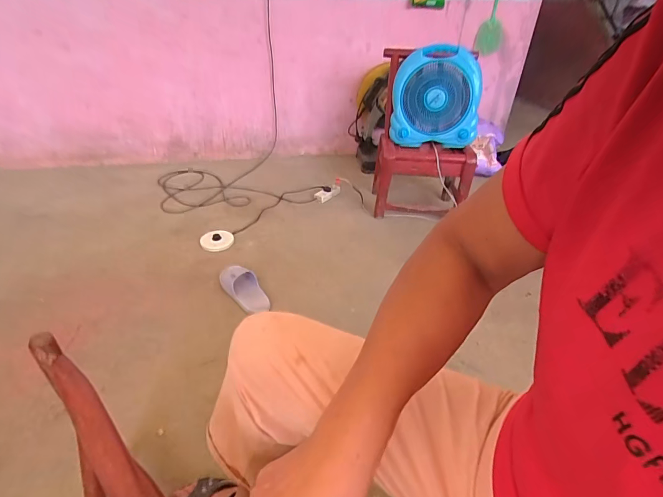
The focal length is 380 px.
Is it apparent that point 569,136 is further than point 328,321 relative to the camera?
No

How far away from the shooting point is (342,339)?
1.601 feet

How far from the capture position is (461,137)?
1.60 meters

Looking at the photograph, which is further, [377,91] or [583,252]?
[377,91]

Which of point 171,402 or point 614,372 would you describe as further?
point 171,402

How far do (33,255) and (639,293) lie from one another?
1.62m

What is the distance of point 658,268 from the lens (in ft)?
0.63

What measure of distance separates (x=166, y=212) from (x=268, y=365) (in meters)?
1.34

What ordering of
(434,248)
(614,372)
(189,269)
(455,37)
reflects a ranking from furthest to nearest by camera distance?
(455,37), (189,269), (434,248), (614,372)

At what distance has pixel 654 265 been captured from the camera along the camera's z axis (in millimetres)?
194

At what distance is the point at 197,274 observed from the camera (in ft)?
4.37

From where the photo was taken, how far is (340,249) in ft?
4.75

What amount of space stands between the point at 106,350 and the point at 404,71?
5.018 feet

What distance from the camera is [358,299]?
1234mm

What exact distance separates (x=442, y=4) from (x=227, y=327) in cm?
216.1

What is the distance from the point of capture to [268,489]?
11.27 inches

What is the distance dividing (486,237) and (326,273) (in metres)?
1.04

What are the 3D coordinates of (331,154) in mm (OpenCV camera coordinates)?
(2, -556, 2266)

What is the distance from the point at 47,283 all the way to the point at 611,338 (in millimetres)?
1465

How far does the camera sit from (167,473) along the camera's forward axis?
0.80 meters

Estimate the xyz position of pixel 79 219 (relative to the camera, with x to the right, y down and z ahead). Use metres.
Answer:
(-0.984, -0.113, 1.492)

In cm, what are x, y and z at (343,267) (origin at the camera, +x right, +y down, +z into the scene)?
(4.1, 6.8, 136.5)

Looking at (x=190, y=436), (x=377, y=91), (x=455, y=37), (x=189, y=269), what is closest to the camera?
(x=190, y=436)
